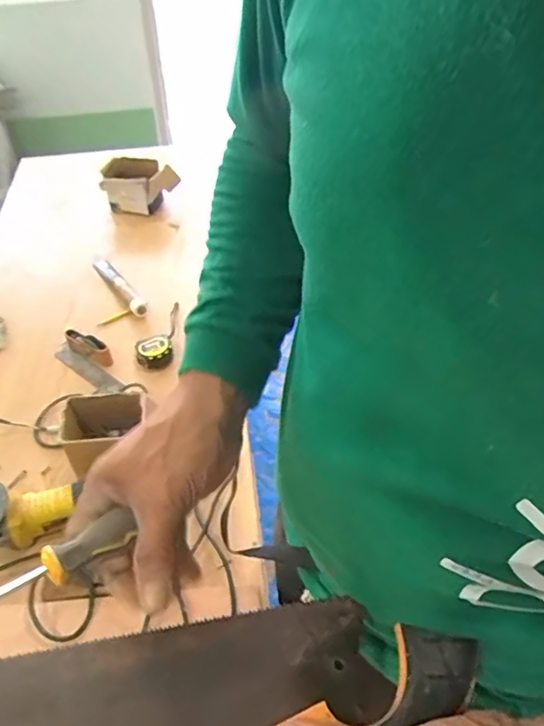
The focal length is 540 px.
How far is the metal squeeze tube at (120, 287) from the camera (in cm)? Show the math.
Endpoints: (96, 260), (145, 315)
Physical size ≈ 16.5 cm
Size in the image = sqrt((145 - 96)^2 + (315 - 260)^2) = 74 px
Depth = focal length * physical size / size in the image = 540 * 16.5 / 74 = 120.4 cm
